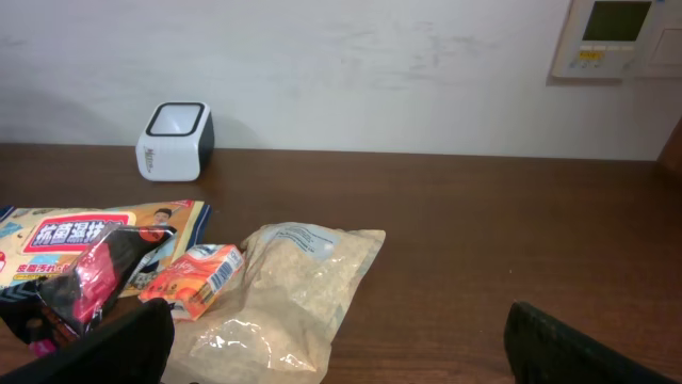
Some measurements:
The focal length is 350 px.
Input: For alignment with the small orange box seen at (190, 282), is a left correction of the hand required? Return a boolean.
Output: True
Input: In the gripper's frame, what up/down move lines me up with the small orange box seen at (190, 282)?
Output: Down 4.3 in.
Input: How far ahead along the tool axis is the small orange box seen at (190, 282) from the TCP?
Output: 5.8 in.
